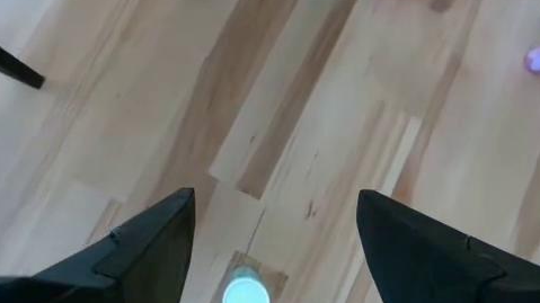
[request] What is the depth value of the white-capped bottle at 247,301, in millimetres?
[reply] Roughly 206mm from the viewpoint.
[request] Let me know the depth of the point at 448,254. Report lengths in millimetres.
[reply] It's about 69mm away.
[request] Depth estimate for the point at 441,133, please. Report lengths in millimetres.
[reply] About 293mm from the camera.
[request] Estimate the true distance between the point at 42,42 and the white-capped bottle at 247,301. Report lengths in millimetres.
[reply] approx 249mm
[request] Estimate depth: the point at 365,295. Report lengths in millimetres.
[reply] About 271mm.
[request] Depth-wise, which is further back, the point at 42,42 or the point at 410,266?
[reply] I think the point at 42,42.
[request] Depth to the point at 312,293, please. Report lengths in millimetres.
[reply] The depth is 268mm.
